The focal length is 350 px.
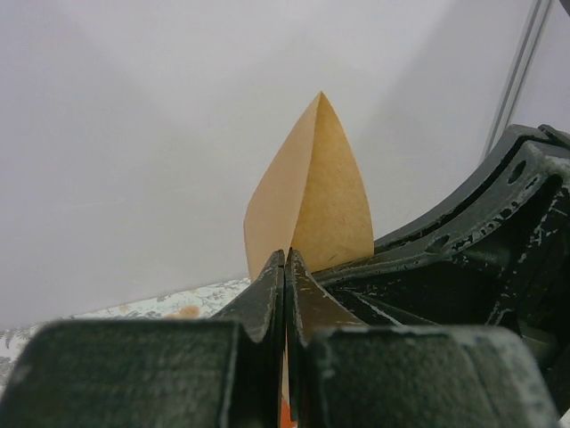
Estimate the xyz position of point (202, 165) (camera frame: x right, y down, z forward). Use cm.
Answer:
(-16.0, -9.0, 63.6)

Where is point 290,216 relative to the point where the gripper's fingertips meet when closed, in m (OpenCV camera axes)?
(0.002, -0.019, 0.005)

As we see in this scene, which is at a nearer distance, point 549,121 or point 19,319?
point 19,319

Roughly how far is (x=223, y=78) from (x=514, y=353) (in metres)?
0.610

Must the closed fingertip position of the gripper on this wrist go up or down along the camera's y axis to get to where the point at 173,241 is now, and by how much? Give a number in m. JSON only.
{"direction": "down", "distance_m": 0.032}

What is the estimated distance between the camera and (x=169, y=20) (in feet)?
1.669

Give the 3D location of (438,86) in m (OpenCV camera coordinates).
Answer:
(0.323, -0.279, 0.755)

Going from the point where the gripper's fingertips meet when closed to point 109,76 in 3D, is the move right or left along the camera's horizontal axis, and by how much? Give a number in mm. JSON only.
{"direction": "left", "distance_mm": 266}

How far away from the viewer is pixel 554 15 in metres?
0.734

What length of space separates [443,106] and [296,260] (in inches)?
30.87

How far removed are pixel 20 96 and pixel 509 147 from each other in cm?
59.7

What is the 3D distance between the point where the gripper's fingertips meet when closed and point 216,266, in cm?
63.5

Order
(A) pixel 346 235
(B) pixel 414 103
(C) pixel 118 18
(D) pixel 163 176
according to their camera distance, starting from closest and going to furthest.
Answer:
(A) pixel 346 235 → (C) pixel 118 18 → (D) pixel 163 176 → (B) pixel 414 103

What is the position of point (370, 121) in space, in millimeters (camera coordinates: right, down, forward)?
(169, -196, 732)

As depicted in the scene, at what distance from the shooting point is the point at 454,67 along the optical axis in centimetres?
74.6

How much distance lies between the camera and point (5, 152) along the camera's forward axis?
50.8 centimetres

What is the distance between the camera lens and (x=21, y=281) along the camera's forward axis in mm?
609

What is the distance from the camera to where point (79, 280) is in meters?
0.651

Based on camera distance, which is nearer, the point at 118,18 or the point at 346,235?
the point at 346,235

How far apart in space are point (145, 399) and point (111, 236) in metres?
0.682

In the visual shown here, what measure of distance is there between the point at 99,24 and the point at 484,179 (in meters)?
0.547

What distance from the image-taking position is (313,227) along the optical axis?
0.150 meters

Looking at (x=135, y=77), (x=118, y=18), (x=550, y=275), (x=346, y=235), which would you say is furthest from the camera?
(x=135, y=77)

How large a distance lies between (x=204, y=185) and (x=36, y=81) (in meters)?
0.290

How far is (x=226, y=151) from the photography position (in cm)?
64.2

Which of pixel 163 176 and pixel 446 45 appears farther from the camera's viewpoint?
pixel 446 45

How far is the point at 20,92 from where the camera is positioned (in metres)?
0.480
